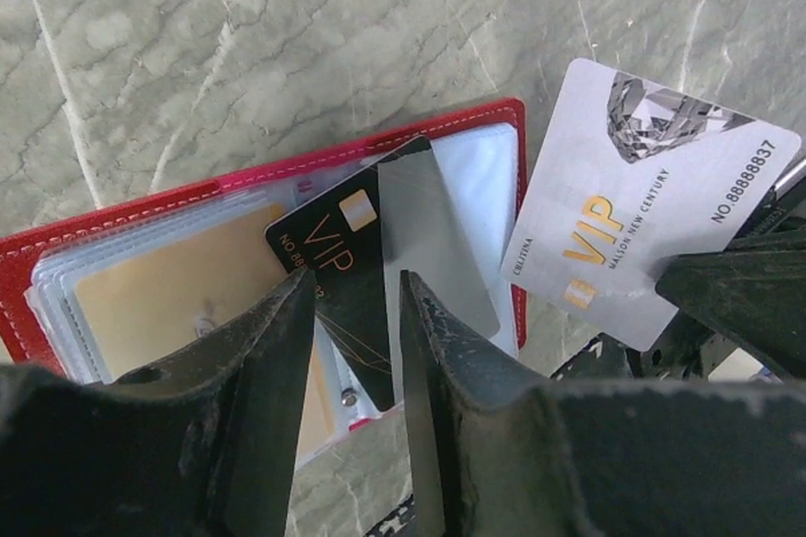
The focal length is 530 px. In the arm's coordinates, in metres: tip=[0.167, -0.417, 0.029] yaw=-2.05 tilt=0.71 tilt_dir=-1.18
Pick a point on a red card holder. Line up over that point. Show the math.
Red card holder: at (111, 214)
Where the gripper would land: (365, 272)
Error right in the image ≈ -0.064 m
Error up in the image ≈ 0.028 m
Image right, in the arm's axes = (cos(yaw), sin(yaw)) = (cos(-2.05), sin(-2.05)) = (-0.461, -0.887)
Image up, in the arm's axes = (-sin(yaw), cos(yaw)) = (0.887, -0.461)
Move = error right × image right + error up × image up = -0.064 × (-0.461, -0.887) + 0.028 × (0.887, -0.461) = (0.054, 0.044) m
New position = tip + move = (0.167, -0.417) + (0.054, 0.044) = (0.221, -0.373) m
Distance to move = √(0.054² + 0.044²) = 0.070 m
Lined up already (within 0.02 m)? 0.070 ≥ 0.02, so no
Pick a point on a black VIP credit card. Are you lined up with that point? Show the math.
Black VIP credit card: at (338, 237)
Where the gripper would land: (365, 272)
Error right in the image ≈ -0.008 m
Error up in the image ≈ 0.013 m
Image right, in the arm's axes = (cos(yaw), sin(yaw)) = (cos(-2.05), sin(-2.05)) = (-0.461, -0.887)
Image up, in the arm's axes = (-sin(yaw), cos(yaw)) = (0.887, -0.461)
Move = error right × image right + error up × image up = -0.008 × (-0.461, -0.887) + 0.013 × (0.887, -0.461) = (0.015, 0.001) m
New position = tip + move = (0.167, -0.417) + (0.015, 0.001) = (0.182, -0.416) m
Distance to move = √(0.015² + 0.001²) = 0.015 m
Lined up (within 0.02 m)? 0.015 < 0.02, so yes
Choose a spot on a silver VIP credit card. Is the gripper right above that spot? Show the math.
Silver VIP credit card: at (646, 197)
Where the gripper would land: (365, 272)
Error right in the image ≈ 0.064 m
Error up in the image ≈ 0.026 m
Image right, in the arm's axes = (cos(yaw), sin(yaw)) = (cos(-2.05), sin(-2.05)) = (-0.461, -0.887)
Image up, in the arm's axes = (-sin(yaw), cos(yaw)) = (0.887, -0.461)
Move = error right × image right + error up × image up = 0.064 × (-0.461, -0.887) + 0.026 × (0.887, -0.461) = (-0.006, -0.069) m
New position = tip + move = (0.167, -0.417) + (-0.006, -0.069) = (0.161, -0.486) m
Distance to move = √((-0.006)² + (-0.069)²) = 0.069 m
Lined up (within 0.02 m)? 0.069 ≥ 0.02, so no
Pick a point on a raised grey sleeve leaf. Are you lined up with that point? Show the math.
Raised grey sleeve leaf: at (439, 237)
Where the gripper would land: (365, 272)
Error right in the image ≈ 0.027 m
Error up in the image ≈ 0.007 m
Image right, in the arm's axes = (cos(yaw), sin(yaw)) = (cos(-2.05), sin(-2.05)) = (-0.461, -0.887)
Image up, in the arm's axes = (-sin(yaw), cos(yaw)) = (0.887, -0.461)
Move = error right × image right + error up × image up = 0.027 × (-0.461, -0.887) + 0.007 × (0.887, -0.461) = (-0.006, -0.027) m
New position = tip + move = (0.167, -0.417) + (-0.006, -0.027) = (0.161, -0.444) m
Distance to move = √((-0.006)² + (-0.027)²) = 0.028 m
Lined up (within 0.02 m)? 0.028 ≥ 0.02, so no
